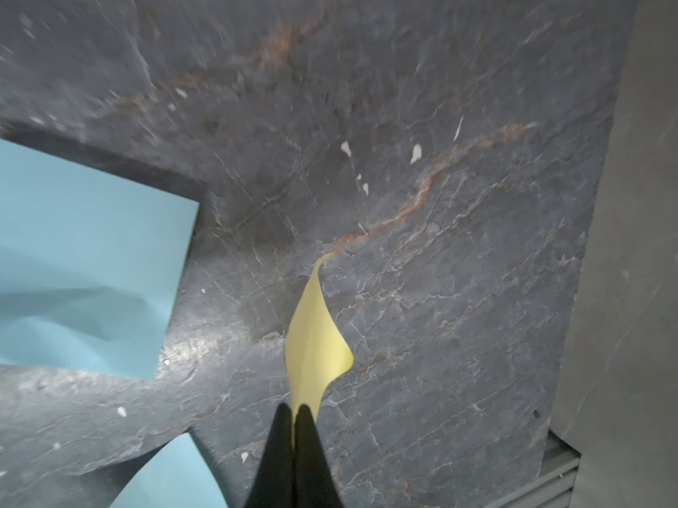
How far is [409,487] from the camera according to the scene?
10.32 inches

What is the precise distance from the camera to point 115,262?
0.376 feet

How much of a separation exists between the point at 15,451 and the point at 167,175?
150 mm

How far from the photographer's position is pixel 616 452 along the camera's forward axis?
13.75 inches

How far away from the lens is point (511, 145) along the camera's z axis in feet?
0.72

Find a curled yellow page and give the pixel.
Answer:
(316, 347)

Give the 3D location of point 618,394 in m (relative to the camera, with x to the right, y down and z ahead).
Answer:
(0.282, 0.135, 0.340)

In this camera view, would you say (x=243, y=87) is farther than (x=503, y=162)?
No

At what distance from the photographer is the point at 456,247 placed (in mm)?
220

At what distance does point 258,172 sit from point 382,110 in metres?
0.08

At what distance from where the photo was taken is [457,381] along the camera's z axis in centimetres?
25.6

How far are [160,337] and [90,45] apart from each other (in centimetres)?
12.0

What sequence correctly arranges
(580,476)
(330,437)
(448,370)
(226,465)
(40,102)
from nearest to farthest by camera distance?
(40,102)
(226,465)
(330,437)
(448,370)
(580,476)

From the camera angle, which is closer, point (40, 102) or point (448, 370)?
point (40, 102)

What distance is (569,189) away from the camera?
0.26m

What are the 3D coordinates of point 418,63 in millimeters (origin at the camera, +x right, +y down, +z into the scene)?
(44, -103, 173)

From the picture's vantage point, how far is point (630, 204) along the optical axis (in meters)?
0.31

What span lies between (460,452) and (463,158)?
0.808 ft
